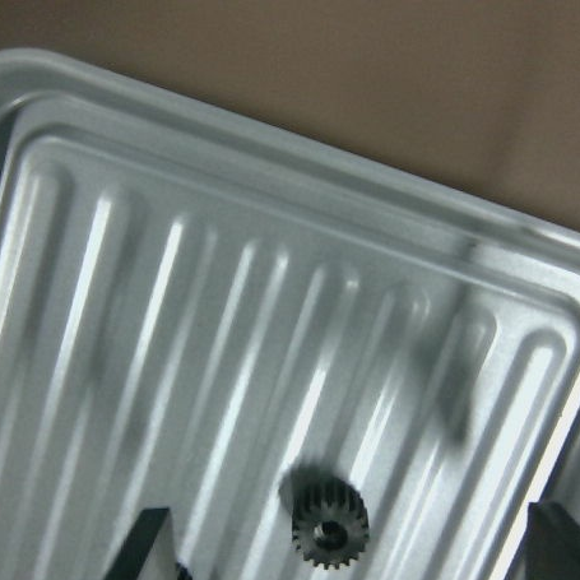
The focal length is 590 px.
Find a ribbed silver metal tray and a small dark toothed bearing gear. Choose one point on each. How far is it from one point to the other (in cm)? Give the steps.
Ribbed silver metal tray: at (174, 302), depth ~ 16.6 cm
Small dark toothed bearing gear: at (329, 522), depth ~ 16.4 cm
Gap across the image ~ 7.5 cm
Depth gap = 16.6 - 16.4 = 0.2 cm
Total distance = sqrt(gap across the image**2 + depth gap**2) = sqrt(7.5**2 + 0.2**2) = 7.5 cm
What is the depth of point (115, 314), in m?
0.166
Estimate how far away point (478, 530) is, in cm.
17.5
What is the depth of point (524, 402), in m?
0.168
